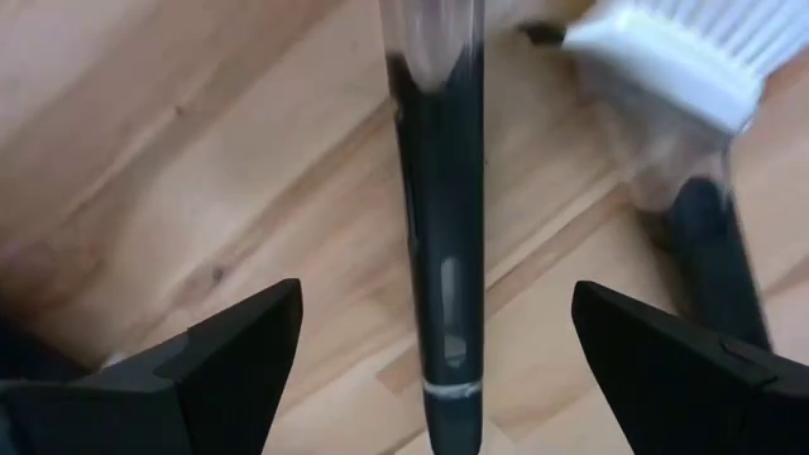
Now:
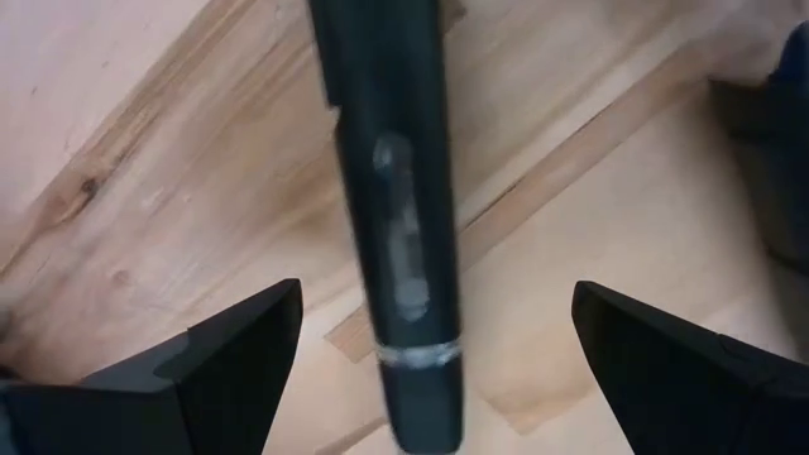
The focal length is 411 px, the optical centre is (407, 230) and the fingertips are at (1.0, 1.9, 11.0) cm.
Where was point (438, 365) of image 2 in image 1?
[471, 396]
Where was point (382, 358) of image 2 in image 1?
[427, 392]
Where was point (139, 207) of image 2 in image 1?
[251, 287]
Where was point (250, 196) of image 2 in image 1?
[334, 277]
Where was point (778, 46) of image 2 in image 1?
[675, 187]
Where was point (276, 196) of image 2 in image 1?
[351, 278]
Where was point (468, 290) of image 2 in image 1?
[488, 334]
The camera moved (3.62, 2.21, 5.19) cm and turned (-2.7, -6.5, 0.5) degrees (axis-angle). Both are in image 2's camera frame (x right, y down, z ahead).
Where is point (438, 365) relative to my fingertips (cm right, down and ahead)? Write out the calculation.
Match in image 1: (471, 396)
Lens distortion: small
With the camera's turn undone = (471, 396) rotated by (2.7, 6.5, -0.5) degrees = (520, 377)
Shift in x = 520 - 438 = 82 px
Pixels from centre = 520 - 407 = 113 px
Depth = (focal length · move right - pixels from centre · move ahead) / shift = (411 · 3.62 - 113 · 5.19) / 82 = (1487.82 - 586.47) / 82 = 901.35 / 82 = 11.0 cm
Right of the camera = (x - centre x) · depth / focal length = (438 - 407) · 11.0 / 411 = 0.8 cm
Down from the camera = (y - centre y) · depth / focal length = (365 - 230) · 11.0 / 411 = 3.6 cm
From the fingertips = (right, down, depth) - fingertips = (0.8, 3.6, 11.0) - (1.0, 1.9, 11.0) = (-0.2, 1.7, 0.0) cm
Between the fingers? maybe
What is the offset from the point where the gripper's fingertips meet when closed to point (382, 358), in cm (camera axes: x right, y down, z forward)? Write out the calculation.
Match in image 1: (427, 392)
Lens distortion: small
With the camera's turn undone = (427, 392) rotated by (2.7, 6.5, -0.5) degrees = (475, 371)
Shift in x = 475 - 382 = 93 px
Pixels from centre = 475 - 407 = 68 px
Depth = (focal length · move right - pixels from centre · move ahead) / shift = (411 · 3.62 - 68 · 5.19) / 93 = (1487.82 - 352.92) / 93 = 1134.9 / 93 = 12.2 cm
Right of the camera = (x - centre x) · depth / focal length = (382 - 407) · 12.2 / 411 = -0.7 cm
Down from the camera = (y - centre y) · depth / focal length = (358 - 230) · 12.2 / 411 = 3.8 cm
From the fingertips = (right, down, depth) - fingertips = (-0.7, 3.8, 12.2) - (1.0, 1.9, 11.0) = (-1.7, 1.9, 1.2) cm
Between the fingers? no
